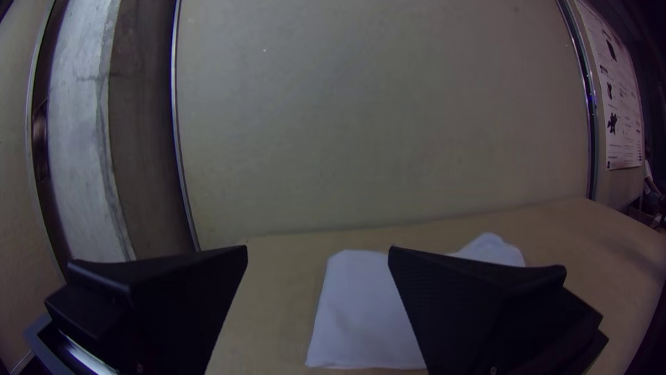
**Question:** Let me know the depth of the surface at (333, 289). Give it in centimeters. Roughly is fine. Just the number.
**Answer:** 31

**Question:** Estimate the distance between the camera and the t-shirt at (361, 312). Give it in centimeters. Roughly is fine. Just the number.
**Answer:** 27

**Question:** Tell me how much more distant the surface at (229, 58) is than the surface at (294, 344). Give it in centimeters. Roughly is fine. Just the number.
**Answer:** 29

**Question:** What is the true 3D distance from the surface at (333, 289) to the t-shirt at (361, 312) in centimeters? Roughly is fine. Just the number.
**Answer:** 5

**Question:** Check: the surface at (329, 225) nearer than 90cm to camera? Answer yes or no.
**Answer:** Yes

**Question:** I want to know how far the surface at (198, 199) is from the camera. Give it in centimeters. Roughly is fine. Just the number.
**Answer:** 61

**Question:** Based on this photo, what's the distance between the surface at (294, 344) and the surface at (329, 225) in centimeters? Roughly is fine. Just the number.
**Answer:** 38

